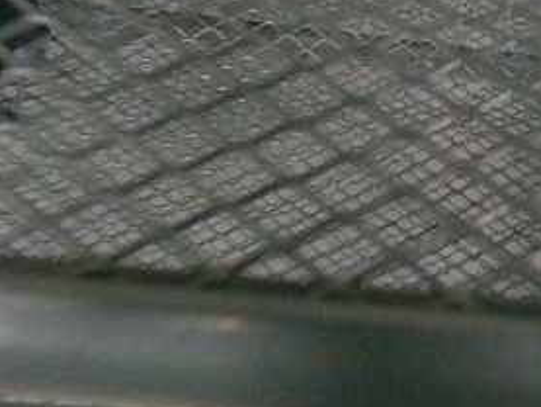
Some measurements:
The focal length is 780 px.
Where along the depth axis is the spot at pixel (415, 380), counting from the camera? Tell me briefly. It's roughly 8.6 cm from the lens.
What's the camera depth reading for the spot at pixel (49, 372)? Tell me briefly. 9.0 cm or so.
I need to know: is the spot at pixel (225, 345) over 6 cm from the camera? Yes
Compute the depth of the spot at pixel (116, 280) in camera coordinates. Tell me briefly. 9.6 cm or so.
